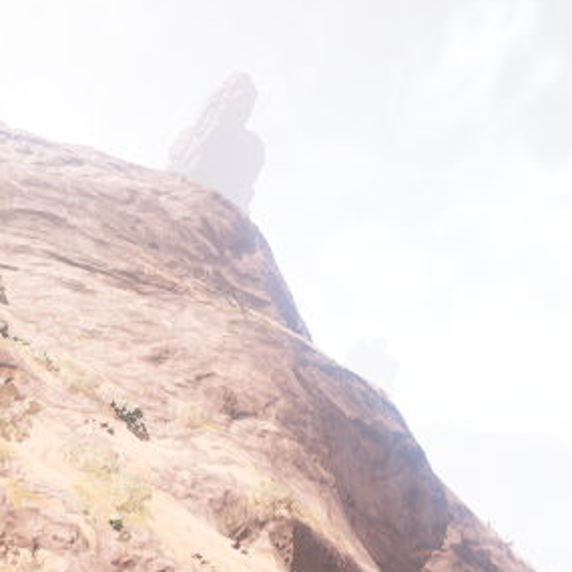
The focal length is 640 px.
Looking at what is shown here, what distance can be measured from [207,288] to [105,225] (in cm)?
602

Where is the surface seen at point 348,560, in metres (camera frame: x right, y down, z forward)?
(1.49, 6.99, 16.18)

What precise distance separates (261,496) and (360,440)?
36.6 ft

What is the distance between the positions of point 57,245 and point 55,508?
16712 millimetres

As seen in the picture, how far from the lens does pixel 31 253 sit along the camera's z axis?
2223 centimetres

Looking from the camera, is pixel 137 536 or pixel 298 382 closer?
pixel 137 536

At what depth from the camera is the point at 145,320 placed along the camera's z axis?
67.9ft

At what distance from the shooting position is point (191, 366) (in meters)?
19.6

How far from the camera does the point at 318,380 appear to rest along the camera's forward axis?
2514cm

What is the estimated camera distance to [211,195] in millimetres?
43522

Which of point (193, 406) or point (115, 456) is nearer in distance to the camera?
point (115, 456)

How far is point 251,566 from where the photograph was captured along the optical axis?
39.2 feet

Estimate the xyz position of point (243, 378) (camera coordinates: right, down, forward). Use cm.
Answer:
(-146, 305, 2075)

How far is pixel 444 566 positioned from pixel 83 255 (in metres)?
18.0

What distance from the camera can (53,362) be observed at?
15.3 m

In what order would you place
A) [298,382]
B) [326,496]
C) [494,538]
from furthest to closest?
[494,538]
[298,382]
[326,496]

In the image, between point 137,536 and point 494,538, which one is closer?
point 137,536

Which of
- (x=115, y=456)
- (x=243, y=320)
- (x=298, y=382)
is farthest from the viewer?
(x=243, y=320)

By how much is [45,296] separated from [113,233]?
37.1 ft

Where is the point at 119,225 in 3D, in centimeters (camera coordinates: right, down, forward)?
(-855, -298, 3199)

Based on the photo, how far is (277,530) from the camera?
560 inches

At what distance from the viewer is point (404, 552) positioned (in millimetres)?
24020

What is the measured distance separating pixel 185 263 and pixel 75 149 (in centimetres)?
1413
